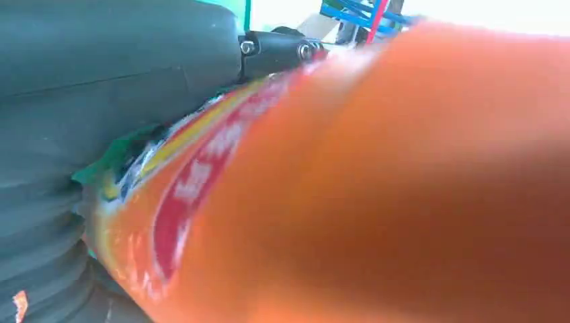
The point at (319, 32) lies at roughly 1.045 meters from the camera.
